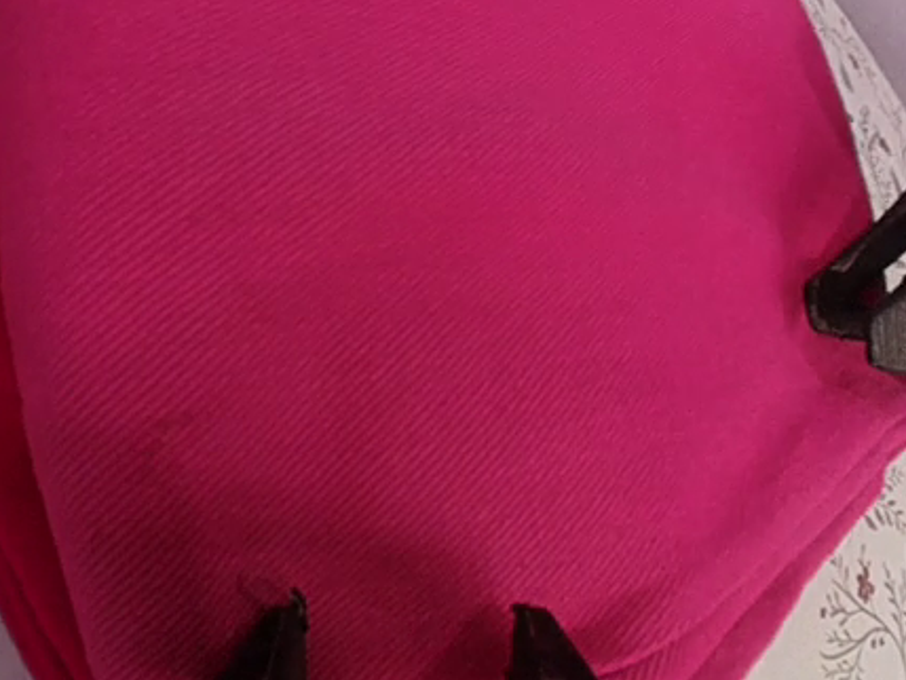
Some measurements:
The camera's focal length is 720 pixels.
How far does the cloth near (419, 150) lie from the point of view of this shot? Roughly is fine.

12 centimeters

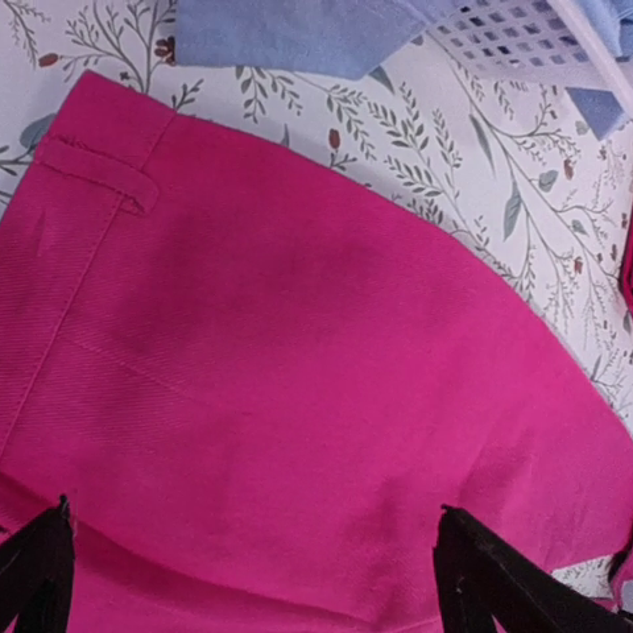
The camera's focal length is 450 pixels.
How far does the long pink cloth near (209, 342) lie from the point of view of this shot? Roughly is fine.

17 centimeters

